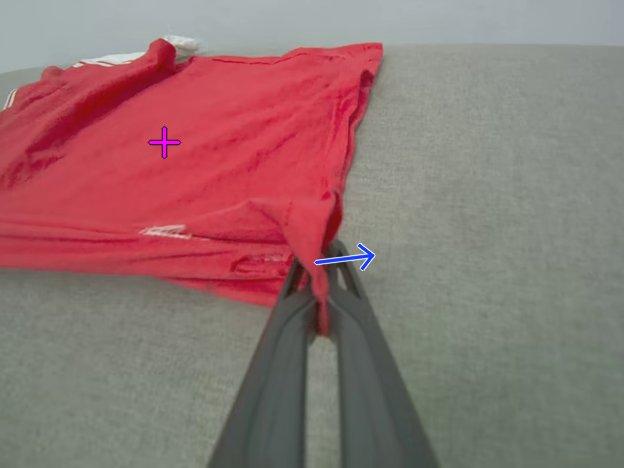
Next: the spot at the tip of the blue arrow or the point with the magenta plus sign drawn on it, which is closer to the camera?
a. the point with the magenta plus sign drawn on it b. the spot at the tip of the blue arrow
b. the spot at the tip of the blue arrow
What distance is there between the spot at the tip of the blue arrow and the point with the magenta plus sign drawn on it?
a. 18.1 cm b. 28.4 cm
a. 18.1 cm
